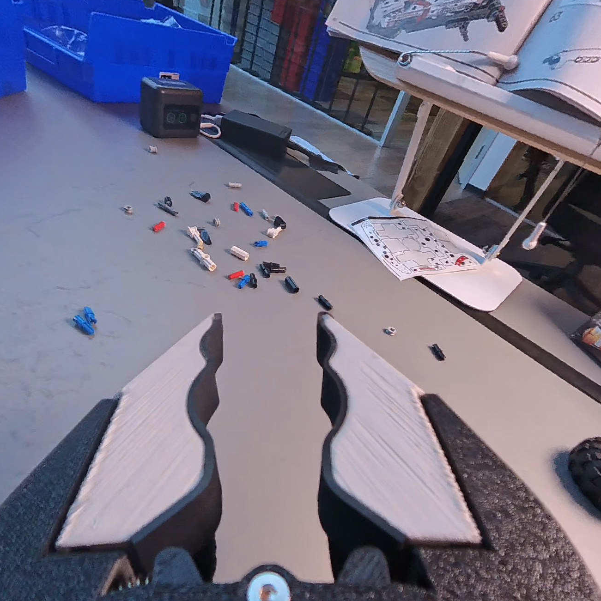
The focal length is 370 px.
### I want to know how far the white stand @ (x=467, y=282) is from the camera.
It's about 45.2 cm away.

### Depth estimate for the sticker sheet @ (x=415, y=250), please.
The depth is 46.4 cm.

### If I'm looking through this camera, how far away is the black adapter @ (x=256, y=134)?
The black adapter @ (x=256, y=134) sits about 60.7 cm away.

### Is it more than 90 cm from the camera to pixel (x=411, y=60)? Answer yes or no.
no

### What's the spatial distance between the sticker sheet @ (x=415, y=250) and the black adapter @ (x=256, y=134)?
They're about 31.3 cm apart.

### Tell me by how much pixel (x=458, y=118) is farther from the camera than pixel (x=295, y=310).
That's about 209.0 cm.

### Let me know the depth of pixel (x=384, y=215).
It's about 54.4 cm away.

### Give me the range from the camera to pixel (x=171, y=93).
About 51.2 cm.

